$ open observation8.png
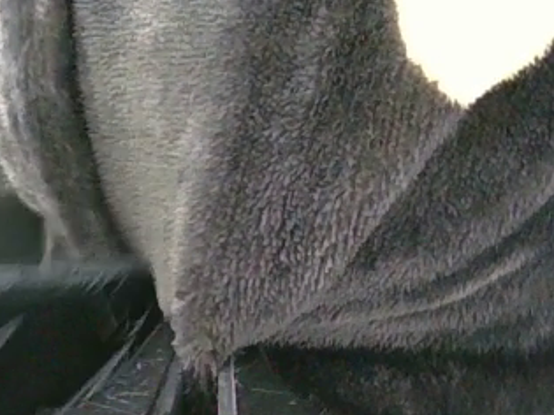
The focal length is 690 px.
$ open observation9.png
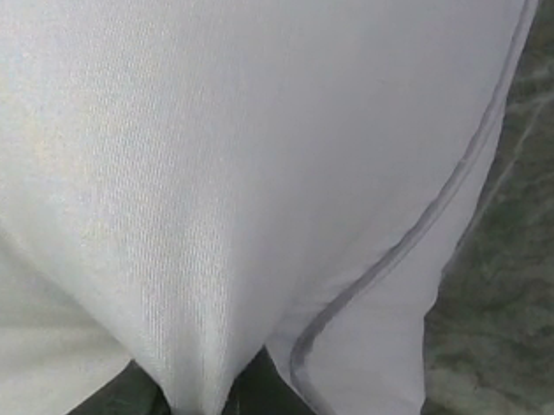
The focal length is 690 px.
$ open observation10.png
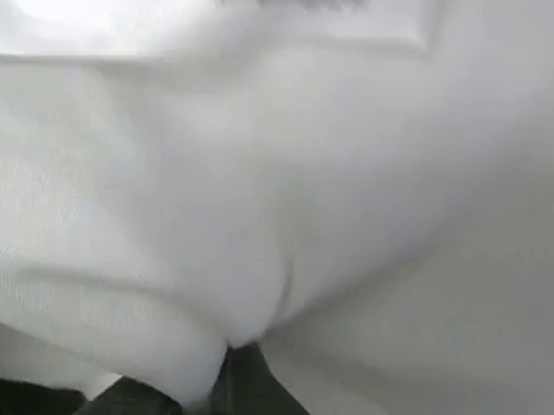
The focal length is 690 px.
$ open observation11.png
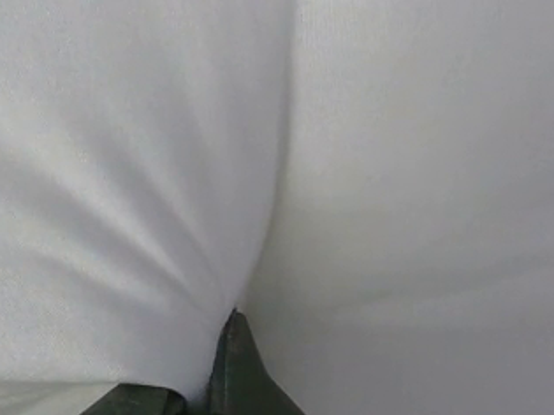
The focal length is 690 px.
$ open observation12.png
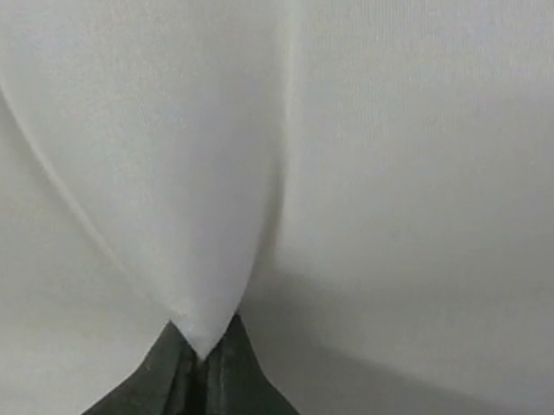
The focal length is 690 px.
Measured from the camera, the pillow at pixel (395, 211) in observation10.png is 12.8 centimetres away.
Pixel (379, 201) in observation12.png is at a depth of 13.4 centimetres.
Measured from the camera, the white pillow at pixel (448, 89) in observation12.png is 12.6 centimetres away.
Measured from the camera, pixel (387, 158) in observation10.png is 12.3 centimetres away.
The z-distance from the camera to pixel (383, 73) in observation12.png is 12.8 centimetres.
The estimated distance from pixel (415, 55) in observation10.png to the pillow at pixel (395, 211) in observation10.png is 2.8 centimetres.
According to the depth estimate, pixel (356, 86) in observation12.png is 13.0 centimetres from the camera.
